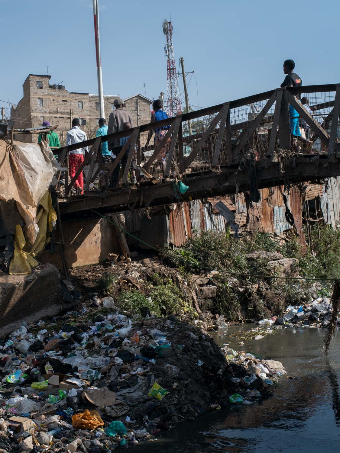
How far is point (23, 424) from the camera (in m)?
5.867
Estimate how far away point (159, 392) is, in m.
6.496
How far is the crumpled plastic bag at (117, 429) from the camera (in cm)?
588.7
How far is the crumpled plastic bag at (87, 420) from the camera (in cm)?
593.4
